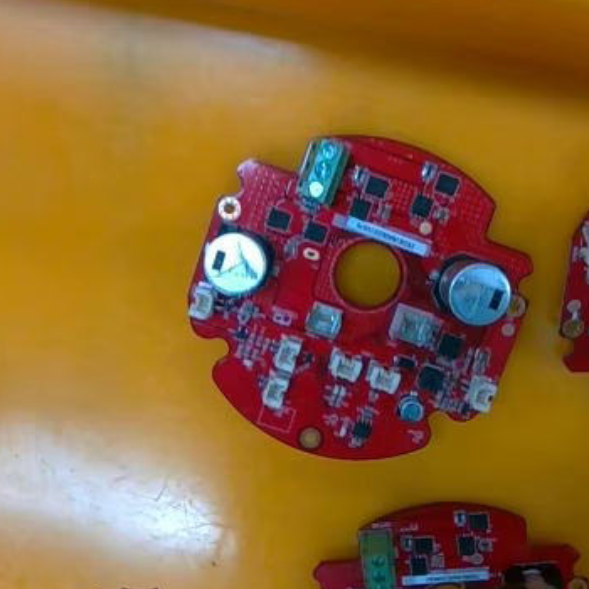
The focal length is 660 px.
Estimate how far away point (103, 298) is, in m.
0.197
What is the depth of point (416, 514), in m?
0.211
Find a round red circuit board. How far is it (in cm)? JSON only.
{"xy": [265, 270], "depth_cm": 16.7}
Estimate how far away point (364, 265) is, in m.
0.186
